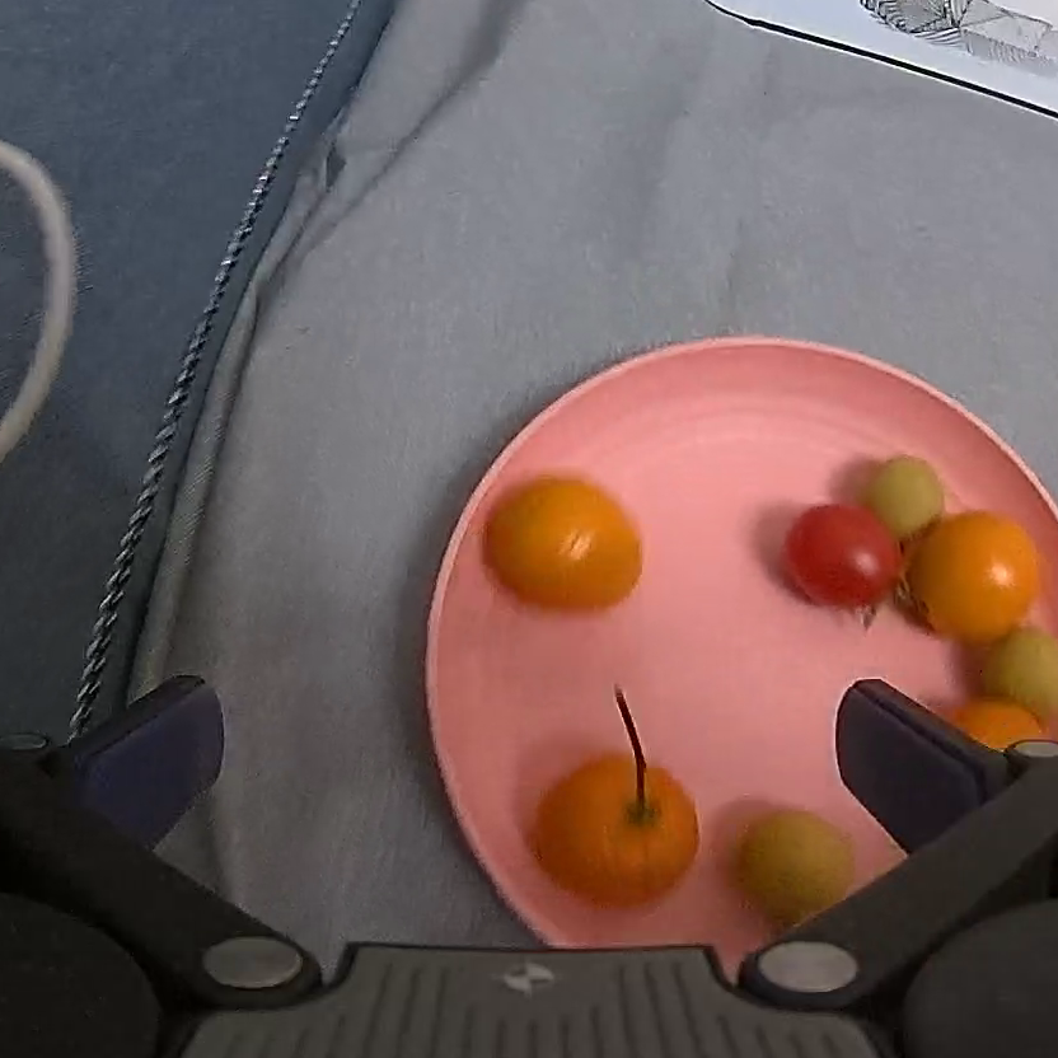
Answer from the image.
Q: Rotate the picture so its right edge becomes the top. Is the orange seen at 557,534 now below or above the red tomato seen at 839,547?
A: below
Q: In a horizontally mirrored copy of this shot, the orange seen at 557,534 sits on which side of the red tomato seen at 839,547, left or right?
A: right
